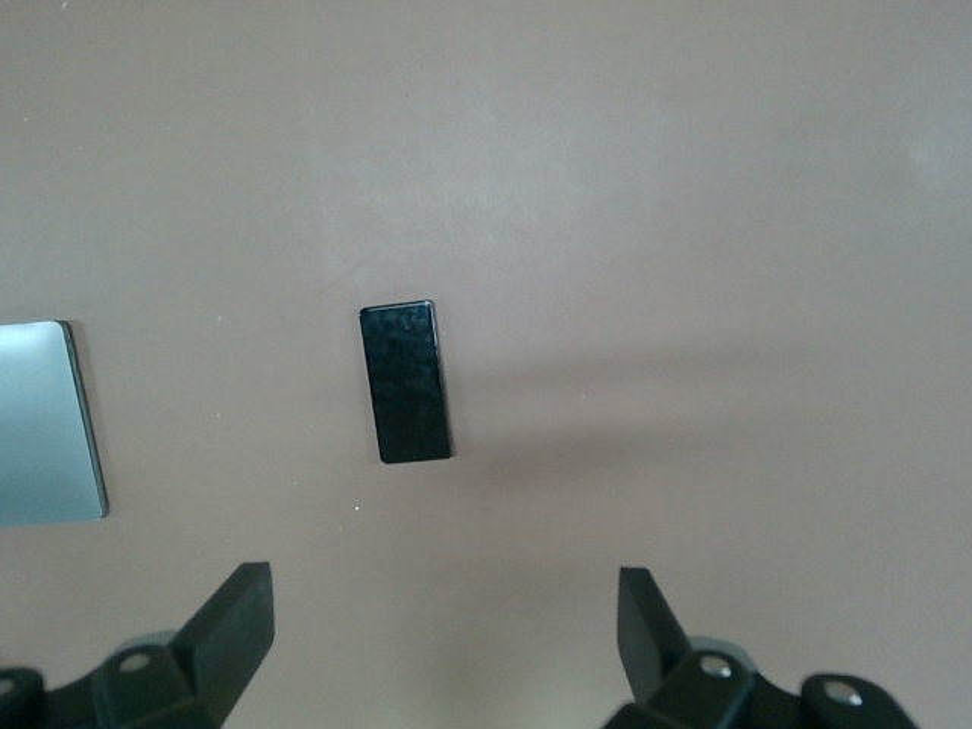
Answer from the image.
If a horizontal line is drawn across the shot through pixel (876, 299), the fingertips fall below it.
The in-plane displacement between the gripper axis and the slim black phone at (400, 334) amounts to 72 millimetres to the left and 43 millimetres up.
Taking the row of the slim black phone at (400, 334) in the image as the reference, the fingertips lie below it.
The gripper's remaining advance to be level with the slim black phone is 418 millimetres.
